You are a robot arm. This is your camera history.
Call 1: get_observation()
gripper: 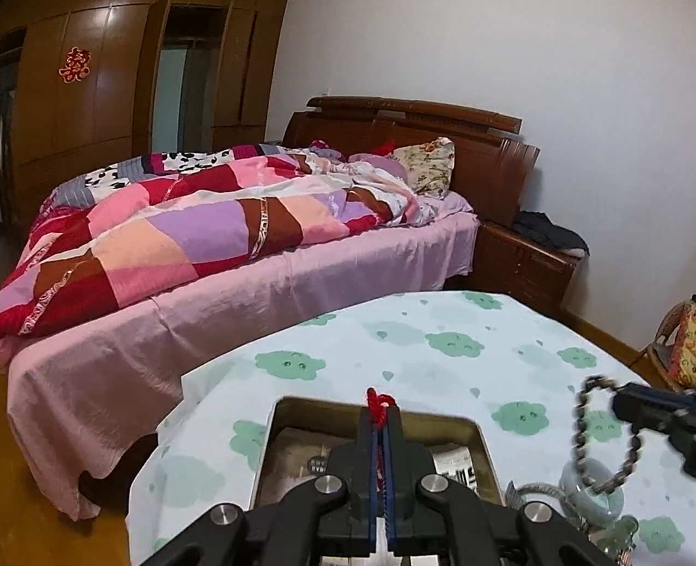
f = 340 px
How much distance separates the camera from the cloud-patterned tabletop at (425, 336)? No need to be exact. approximately 15 inches
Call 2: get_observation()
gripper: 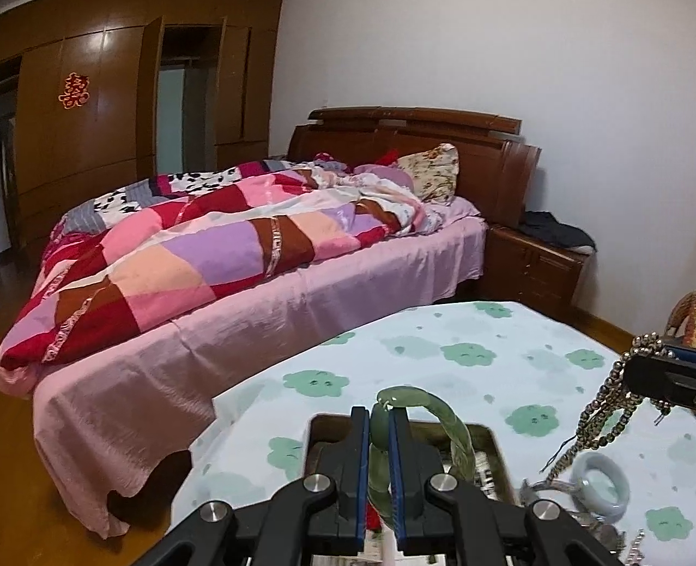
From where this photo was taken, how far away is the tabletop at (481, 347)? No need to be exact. approximately 15 inches
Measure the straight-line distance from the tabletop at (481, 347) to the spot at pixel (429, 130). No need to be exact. approximately 72 inches
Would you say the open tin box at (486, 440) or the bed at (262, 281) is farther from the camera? the bed
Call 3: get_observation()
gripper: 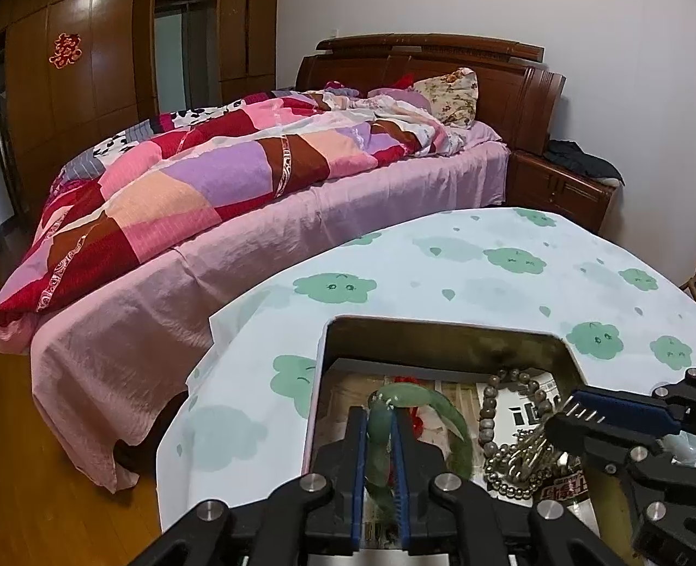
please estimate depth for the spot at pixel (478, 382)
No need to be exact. approximately 8 inches
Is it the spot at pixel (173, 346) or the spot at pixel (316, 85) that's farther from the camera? the spot at pixel (316, 85)
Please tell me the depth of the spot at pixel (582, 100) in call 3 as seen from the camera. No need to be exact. approximately 49 inches
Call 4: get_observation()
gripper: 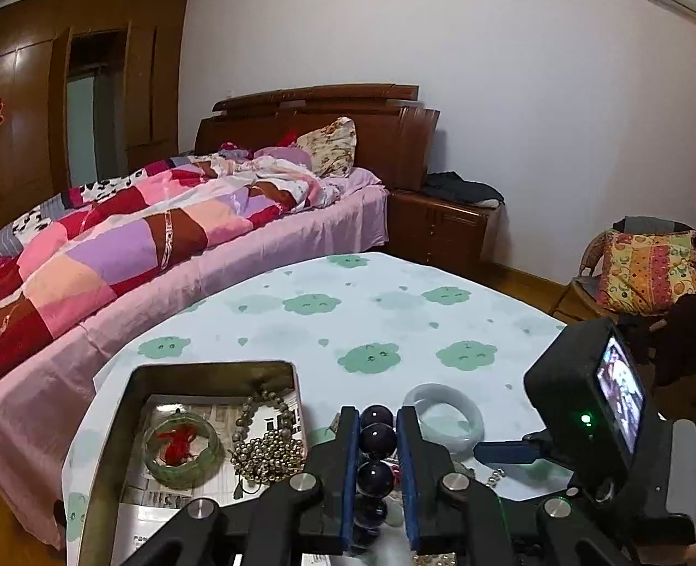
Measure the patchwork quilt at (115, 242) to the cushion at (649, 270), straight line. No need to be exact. approximately 63 inches
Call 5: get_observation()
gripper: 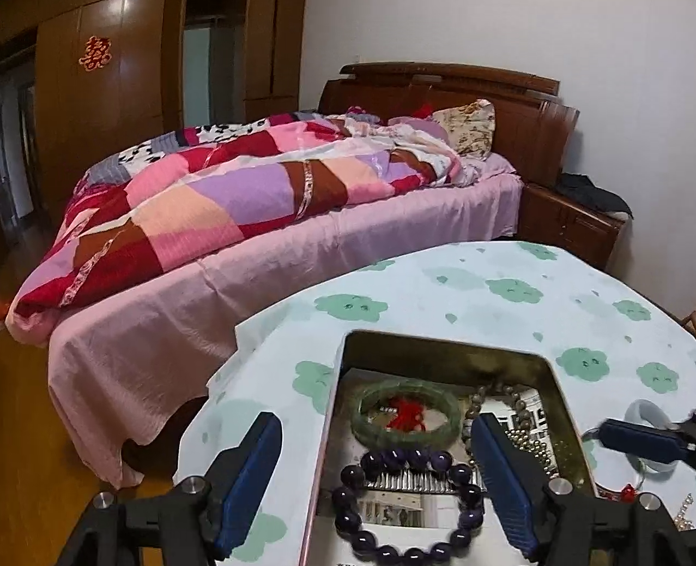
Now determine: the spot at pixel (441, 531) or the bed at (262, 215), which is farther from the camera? the bed at (262, 215)
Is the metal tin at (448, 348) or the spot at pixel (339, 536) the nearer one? the spot at pixel (339, 536)
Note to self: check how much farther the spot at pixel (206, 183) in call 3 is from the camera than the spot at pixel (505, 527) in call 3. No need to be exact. approximately 25 inches
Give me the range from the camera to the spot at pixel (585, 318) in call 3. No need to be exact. approximately 10 inches
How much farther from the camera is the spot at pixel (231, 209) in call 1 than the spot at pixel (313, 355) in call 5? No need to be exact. 24 inches
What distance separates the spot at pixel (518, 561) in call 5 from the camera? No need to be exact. approximately 5 inches
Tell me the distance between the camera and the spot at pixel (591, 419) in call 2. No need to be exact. approximately 4 inches
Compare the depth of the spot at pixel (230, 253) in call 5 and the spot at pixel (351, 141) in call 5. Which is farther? the spot at pixel (351, 141) in call 5
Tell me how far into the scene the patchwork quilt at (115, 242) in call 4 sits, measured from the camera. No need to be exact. approximately 29 inches
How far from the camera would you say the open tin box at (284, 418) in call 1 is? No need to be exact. approximately 9 inches
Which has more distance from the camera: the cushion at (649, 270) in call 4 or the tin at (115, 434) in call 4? the cushion
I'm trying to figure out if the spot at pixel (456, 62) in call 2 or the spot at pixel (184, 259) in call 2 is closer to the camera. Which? the spot at pixel (184, 259) in call 2
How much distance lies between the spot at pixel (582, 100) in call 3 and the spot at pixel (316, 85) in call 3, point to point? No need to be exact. approximately 73 inches
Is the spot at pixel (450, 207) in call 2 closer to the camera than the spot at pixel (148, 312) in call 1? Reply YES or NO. NO
